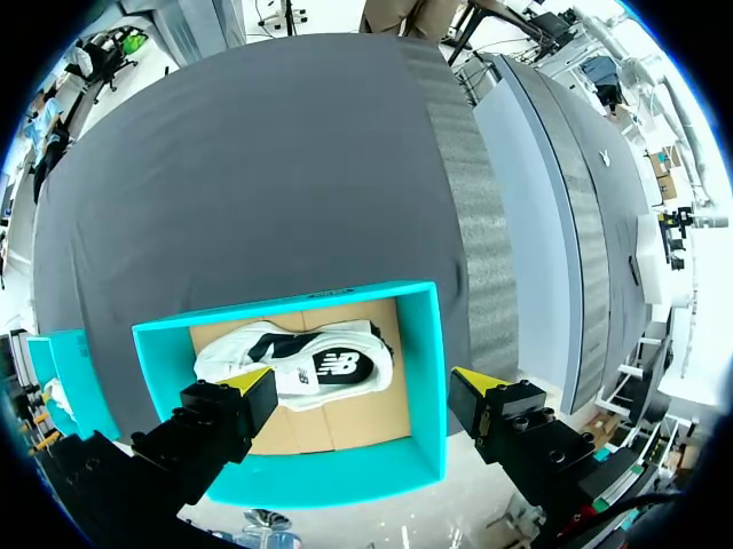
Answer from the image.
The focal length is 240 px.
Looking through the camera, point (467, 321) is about 0.402 m away.
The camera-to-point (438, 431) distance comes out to 0.256 m.
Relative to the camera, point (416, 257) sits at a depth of 0.387 m.
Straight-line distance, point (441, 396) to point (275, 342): 0.214 m.
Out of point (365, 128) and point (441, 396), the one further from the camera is point (365, 128).
